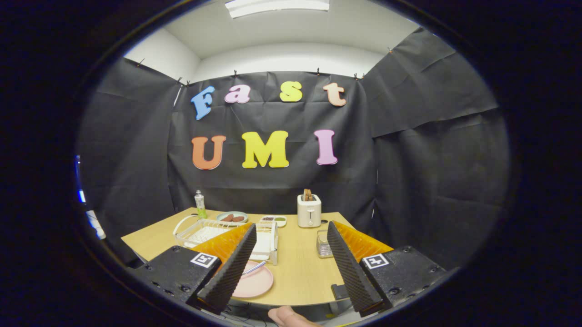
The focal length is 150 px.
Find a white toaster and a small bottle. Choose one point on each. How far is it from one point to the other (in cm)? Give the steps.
White toaster: pixel (308, 207), depth ≈ 71.6 cm
Small bottle: pixel (198, 196), depth ≈ 73.2 cm
Gap across the image ≈ 64.8 cm
Depth gap = 73.2 - 71.6 = 1.6 cm
Total distance = sqrt(gap across the image^2 + depth gap^2) = sqrt(64.8^2 + 1.6^2) = 64.8 cm
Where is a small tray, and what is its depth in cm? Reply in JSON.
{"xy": [279, 219], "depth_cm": 82.0}
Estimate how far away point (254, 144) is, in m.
1.043
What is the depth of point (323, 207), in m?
1.057
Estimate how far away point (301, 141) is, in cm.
106.4
